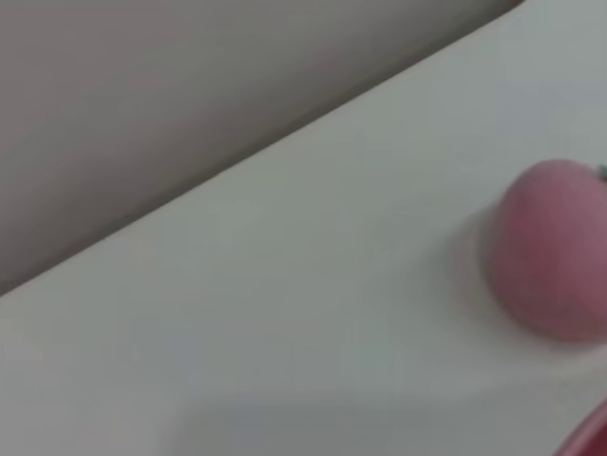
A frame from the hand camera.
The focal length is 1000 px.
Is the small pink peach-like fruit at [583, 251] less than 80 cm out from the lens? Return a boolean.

True

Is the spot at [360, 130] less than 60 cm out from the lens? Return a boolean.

True

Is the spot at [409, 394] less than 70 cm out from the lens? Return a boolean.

True

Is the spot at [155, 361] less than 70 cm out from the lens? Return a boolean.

True

